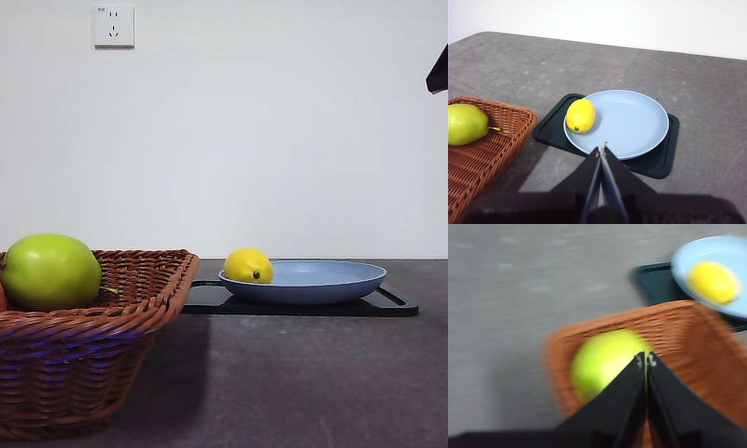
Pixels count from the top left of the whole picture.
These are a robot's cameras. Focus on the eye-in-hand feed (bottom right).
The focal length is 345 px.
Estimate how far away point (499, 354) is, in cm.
40.3
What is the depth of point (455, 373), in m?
0.38
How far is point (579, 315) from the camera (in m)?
0.47
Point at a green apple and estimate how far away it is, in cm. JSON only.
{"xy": [606, 363], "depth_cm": 30.8}
